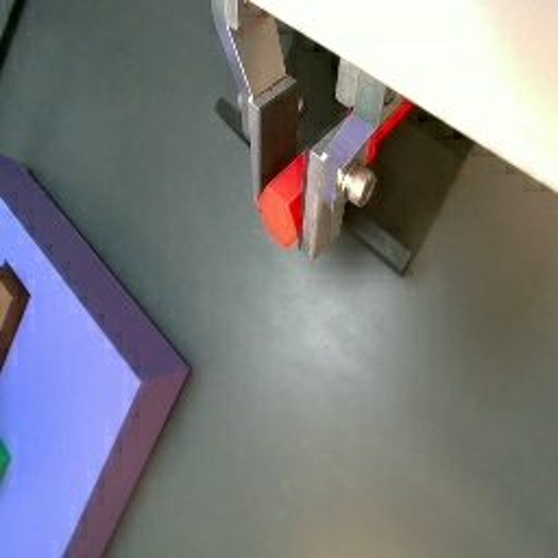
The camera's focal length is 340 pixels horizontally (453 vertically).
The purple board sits 8.1 inches from the camera.
